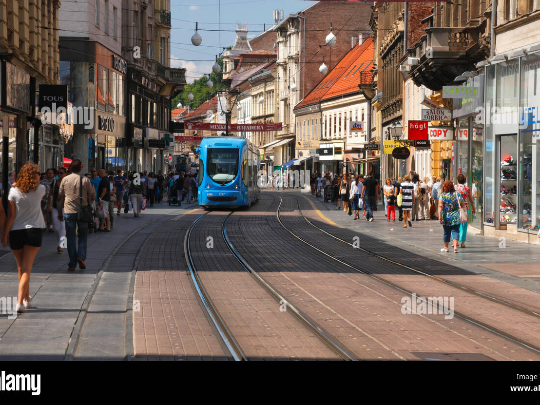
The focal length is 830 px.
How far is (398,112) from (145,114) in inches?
708

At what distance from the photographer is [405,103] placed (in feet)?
152

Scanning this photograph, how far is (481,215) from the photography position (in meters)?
25.0

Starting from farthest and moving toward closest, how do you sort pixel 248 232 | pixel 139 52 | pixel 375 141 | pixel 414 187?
pixel 375 141, pixel 139 52, pixel 414 187, pixel 248 232

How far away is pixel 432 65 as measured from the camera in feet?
87.6

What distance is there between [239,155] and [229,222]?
29.9 feet

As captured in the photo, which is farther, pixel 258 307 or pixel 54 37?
pixel 54 37

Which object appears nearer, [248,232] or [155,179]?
[248,232]

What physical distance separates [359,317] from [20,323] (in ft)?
12.7

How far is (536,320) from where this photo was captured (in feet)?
32.8

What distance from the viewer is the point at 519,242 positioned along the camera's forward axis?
71.6ft

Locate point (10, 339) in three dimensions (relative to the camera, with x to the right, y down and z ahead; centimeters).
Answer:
(-253, 133, 818)

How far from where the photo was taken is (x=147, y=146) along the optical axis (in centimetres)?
5677

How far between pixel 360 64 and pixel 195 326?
68154 millimetres

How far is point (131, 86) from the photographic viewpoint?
50801mm

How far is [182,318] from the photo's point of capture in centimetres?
963

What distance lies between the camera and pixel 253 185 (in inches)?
1695

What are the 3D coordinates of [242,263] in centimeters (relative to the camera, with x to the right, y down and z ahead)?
(-53, 116, 1596)

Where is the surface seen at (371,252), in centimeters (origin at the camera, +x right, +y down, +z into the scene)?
(228, 112, 1873)

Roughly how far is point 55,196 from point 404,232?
11.9 m
